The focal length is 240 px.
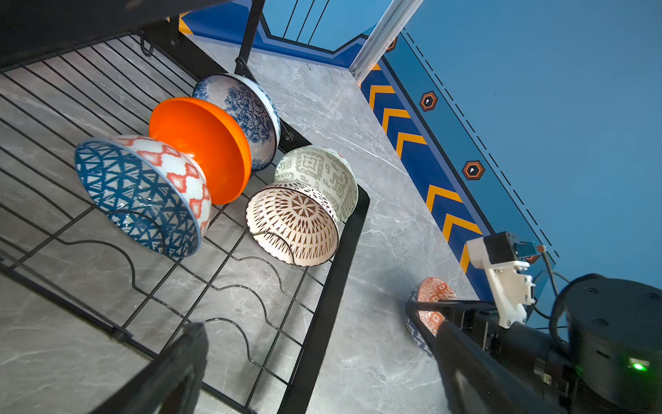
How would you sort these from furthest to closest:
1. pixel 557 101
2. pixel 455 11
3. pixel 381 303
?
pixel 455 11 > pixel 557 101 > pixel 381 303

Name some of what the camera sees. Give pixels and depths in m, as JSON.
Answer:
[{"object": "dish rack", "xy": [332, 294], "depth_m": 0.286}]

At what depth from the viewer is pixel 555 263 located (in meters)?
0.498

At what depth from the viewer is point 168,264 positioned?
250 millimetres

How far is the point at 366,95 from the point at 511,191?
1.509 feet

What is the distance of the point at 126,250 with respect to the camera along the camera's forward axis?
0.234 m

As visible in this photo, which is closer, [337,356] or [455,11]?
[337,356]

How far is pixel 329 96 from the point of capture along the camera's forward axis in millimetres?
558

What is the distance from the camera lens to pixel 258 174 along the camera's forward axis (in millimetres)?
355

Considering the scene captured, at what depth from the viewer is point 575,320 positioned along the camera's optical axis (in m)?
0.176

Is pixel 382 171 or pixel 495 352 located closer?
pixel 495 352

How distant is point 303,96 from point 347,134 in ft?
0.402

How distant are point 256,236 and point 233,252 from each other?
0.033 meters

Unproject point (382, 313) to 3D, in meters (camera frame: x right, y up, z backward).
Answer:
(0.082, -0.158, -0.381)

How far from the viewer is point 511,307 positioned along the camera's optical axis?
0.260 meters

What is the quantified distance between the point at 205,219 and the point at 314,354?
16.4cm

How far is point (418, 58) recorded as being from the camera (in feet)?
1.975

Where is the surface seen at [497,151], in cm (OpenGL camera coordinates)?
(36.4, 11.4, -52.6)
